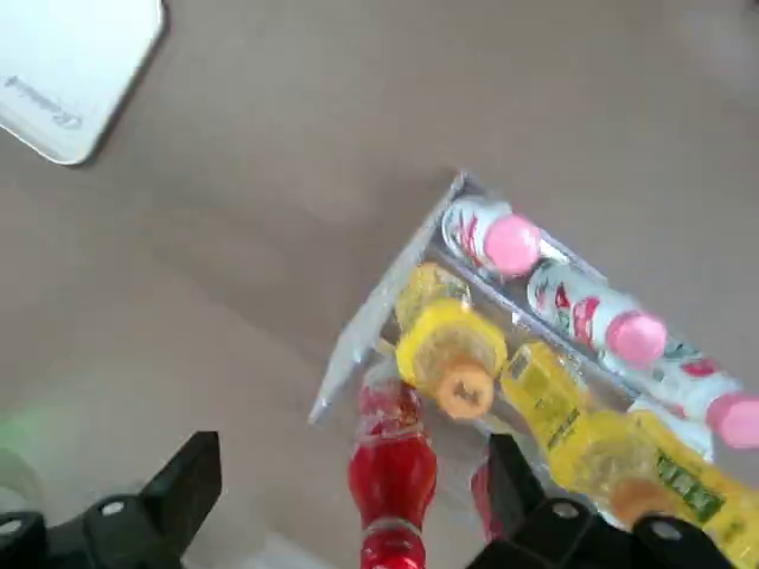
Question: Give the vertical distance between the gripper's pointing direction and the red Coca-Cola bottle @ [394, 462] in the hand-mounted camera view.
Answer: 5.2 cm down

Question: Check whether the red Coca-Cola bottle @ [394, 462] lies right of the TCP. Return a boolean.
Answer: True

Question: Depth reading at the red Coca-Cola bottle @ [394, 462]?
Answer: 24.6 cm

